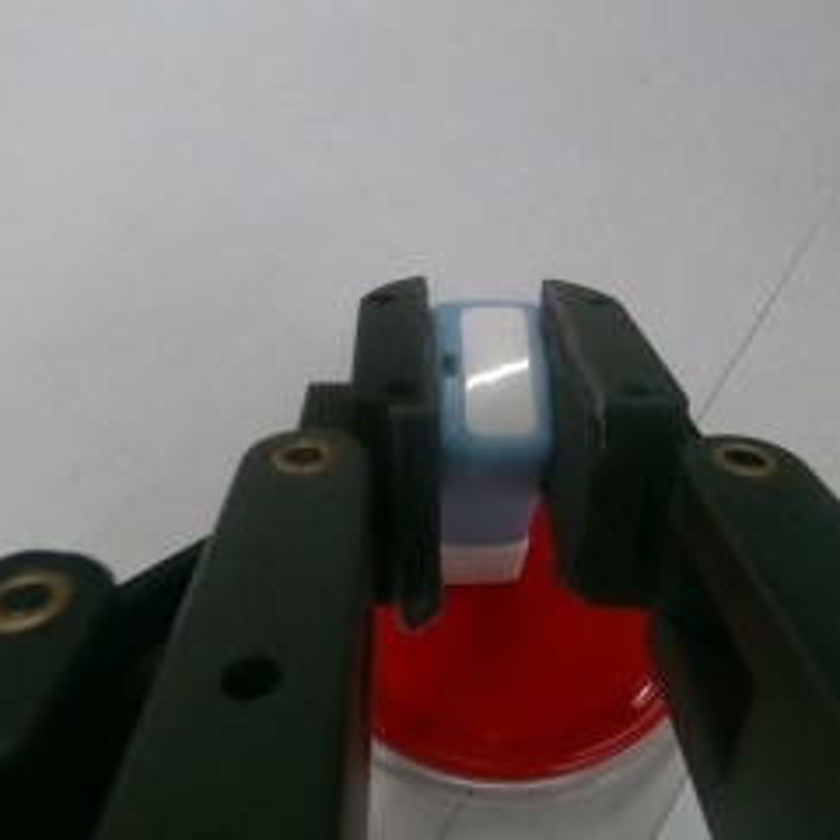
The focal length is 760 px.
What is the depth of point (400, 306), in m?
0.107
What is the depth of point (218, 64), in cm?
21.5
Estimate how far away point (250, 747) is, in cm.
4.8
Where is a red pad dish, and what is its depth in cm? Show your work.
Location: (516, 691)
Endpoints: (455, 586), (569, 771)
Size in pixels = √((569 − 455)² + (771 − 586)²) = 217 px
Physical size ≈ 3.3 cm
Distance from the camera = focal length × physical size ÷ size in pixels = 760 × 3.3 ÷ 217 = 11.6 cm
